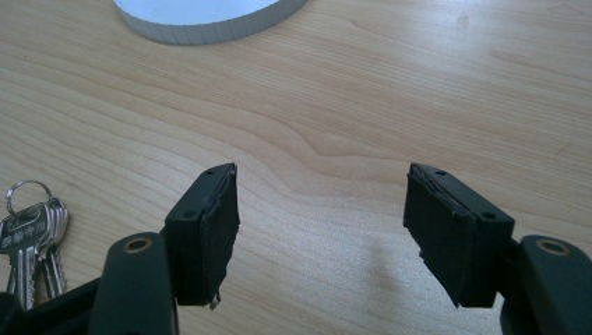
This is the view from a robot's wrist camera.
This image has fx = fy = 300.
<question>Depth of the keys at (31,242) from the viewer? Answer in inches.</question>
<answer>The keys at (31,242) sits about 5.4 in away.</answer>
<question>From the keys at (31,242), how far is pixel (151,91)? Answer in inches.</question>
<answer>It's about 4.1 in.</answer>
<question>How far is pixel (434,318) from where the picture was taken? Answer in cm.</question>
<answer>It's 11.9 cm away.</answer>
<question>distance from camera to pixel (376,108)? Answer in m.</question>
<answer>Close to 0.172 m.</answer>
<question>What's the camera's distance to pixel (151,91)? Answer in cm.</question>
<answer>Roughly 19.3 cm.</answer>
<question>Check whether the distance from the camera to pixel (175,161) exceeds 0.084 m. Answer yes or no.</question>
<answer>Yes</answer>
